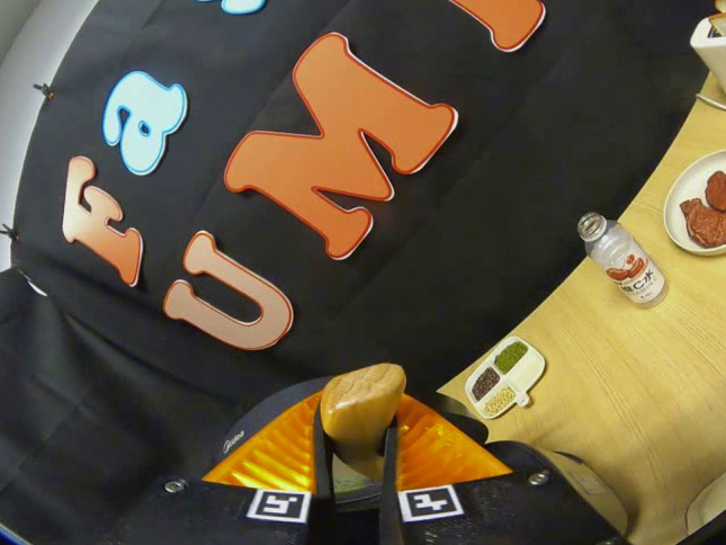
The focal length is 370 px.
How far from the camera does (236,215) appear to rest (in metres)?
0.653

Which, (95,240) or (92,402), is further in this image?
(92,402)

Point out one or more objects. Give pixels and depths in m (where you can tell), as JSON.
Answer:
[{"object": "divided dish", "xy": [504, 377], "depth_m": 0.589}, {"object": "bottle", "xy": [623, 260], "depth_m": 0.363}, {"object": "table", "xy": [697, 369]}]

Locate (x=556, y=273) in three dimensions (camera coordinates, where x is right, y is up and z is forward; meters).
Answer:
(0.378, -0.011, 0.636)

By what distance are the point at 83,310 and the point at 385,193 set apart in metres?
0.931

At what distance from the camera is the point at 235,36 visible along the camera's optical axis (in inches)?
19.12

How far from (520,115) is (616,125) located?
19.8cm

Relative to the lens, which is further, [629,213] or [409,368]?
[409,368]

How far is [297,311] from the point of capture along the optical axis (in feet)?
2.450

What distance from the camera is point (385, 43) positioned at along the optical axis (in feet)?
1.560

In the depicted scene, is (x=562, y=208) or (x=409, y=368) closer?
(x=562, y=208)

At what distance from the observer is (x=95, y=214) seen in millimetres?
683

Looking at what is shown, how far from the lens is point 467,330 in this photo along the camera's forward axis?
0.722 m

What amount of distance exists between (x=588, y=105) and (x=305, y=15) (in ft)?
1.725

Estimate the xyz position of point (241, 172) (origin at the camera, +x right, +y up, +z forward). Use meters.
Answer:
(-0.223, 0.203, 0.609)

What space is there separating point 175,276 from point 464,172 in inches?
25.70

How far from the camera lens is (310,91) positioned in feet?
1.729

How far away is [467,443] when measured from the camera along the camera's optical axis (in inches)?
3.95
